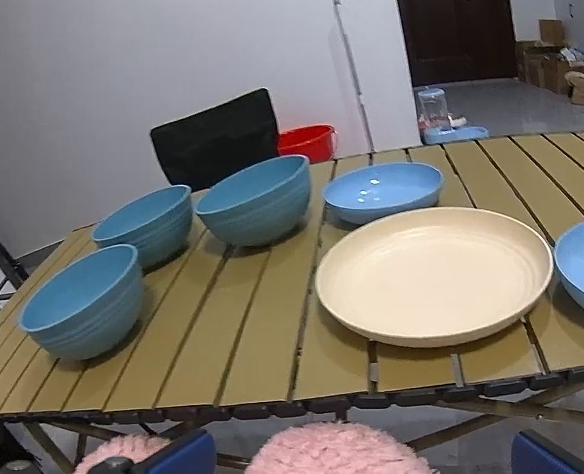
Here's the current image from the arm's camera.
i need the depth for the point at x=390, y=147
The depth is 2.00 meters.
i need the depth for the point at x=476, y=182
The depth is 0.54 meters.
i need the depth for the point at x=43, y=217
The depth is 2.42 meters.
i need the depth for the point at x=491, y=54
The depth is 3.65 meters.
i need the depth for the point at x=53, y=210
The depth is 2.39 meters.
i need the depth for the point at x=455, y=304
The depth is 0.32 meters.
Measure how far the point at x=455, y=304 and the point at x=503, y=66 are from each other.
4.15 meters or so.
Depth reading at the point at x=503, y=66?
Depth: 3.67 meters.
